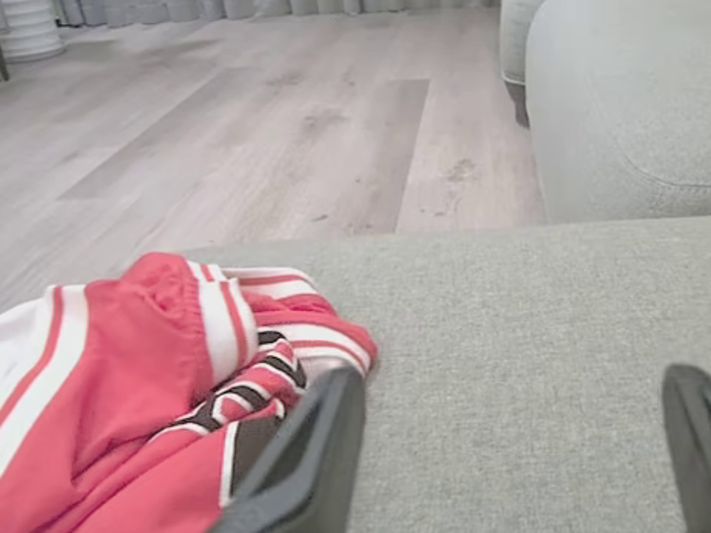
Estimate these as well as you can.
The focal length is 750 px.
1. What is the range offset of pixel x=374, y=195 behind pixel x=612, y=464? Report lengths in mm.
1312 millimeters
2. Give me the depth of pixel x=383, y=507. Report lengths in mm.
238 millimeters
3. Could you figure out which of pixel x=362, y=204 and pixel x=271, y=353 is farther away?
Pixel x=362, y=204
